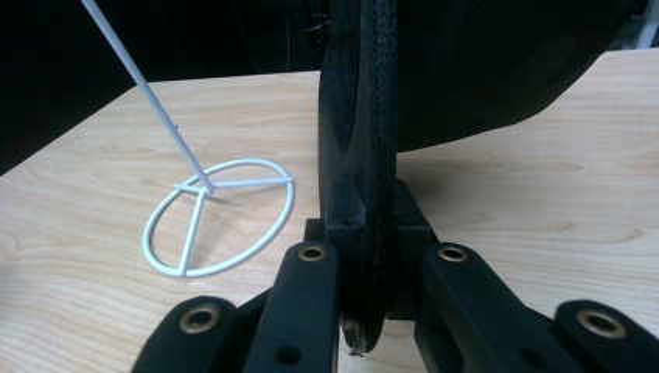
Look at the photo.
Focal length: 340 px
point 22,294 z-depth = 28.0 centimeters
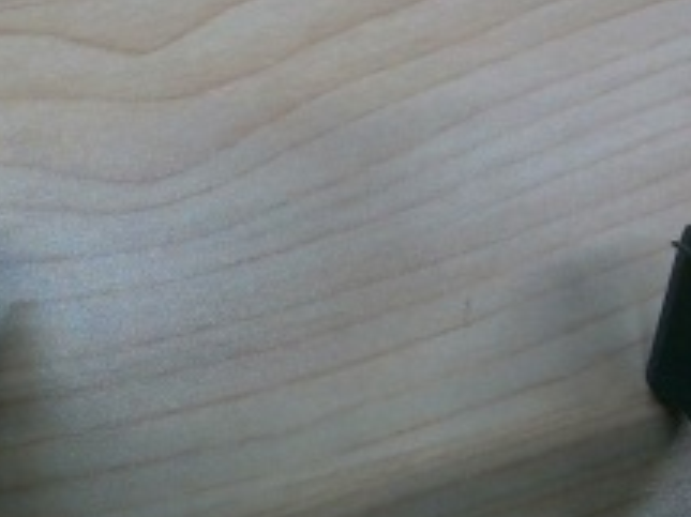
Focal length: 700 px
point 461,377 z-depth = 10.7 centimeters
